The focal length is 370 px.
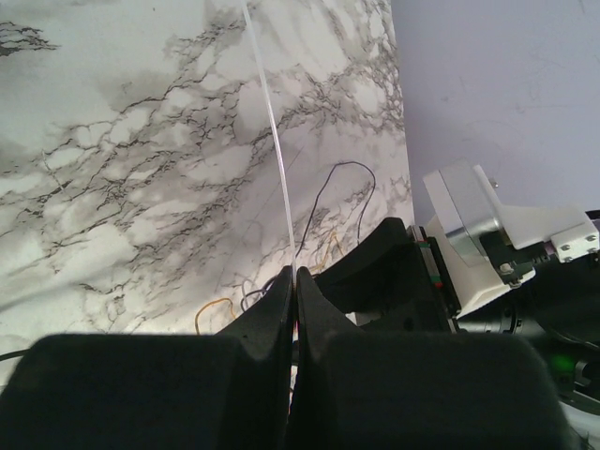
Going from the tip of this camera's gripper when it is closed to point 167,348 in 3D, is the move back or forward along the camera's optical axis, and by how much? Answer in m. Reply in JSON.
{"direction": "back", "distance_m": 0.117}

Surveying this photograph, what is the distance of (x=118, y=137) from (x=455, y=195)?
201 mm

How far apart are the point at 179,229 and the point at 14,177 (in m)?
0.10

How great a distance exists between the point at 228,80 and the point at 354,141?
0.765 feet

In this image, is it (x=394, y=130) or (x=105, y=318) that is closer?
(x=105, y=318)

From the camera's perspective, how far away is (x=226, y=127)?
1.005 feet

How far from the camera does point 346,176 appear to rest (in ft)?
1.57

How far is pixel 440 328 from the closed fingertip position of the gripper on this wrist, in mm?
95

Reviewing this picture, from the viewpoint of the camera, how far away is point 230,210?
310 millimetres

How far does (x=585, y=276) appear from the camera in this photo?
0.631 feet

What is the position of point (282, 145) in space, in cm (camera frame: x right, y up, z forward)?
(-1.7, 8.1, 36.9)

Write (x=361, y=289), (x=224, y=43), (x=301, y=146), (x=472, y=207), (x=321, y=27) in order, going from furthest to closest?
(x=321, y=27) → (x=301, y=146) → (x=224, y=43) → (x=361, y=289) → (x=472, y=207)

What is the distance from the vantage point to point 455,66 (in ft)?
2.14

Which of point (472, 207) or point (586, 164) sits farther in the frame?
point (586, 164)

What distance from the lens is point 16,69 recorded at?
18.7 centimetres

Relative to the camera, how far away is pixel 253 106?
13.13 inches

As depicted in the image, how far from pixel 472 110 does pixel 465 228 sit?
0.59 m

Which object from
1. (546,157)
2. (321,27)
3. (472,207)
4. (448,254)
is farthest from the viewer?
(546,157)

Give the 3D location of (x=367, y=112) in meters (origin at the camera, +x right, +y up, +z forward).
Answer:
(0.097, 0.164, 0.531)

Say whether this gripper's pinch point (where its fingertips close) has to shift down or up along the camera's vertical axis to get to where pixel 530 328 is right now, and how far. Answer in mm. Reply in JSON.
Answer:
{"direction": "down", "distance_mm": 44}

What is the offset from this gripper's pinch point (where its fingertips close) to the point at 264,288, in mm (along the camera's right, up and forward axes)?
(-27, -41, 197)

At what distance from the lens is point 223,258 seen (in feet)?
1.00

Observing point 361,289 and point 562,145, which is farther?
point 562,145

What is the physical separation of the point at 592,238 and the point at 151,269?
0.25 m

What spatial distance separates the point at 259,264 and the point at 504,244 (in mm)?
221

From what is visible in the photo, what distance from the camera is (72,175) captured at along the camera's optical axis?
209 mm

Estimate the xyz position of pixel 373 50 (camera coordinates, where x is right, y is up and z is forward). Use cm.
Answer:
(11.1, 26.5, 54.8)
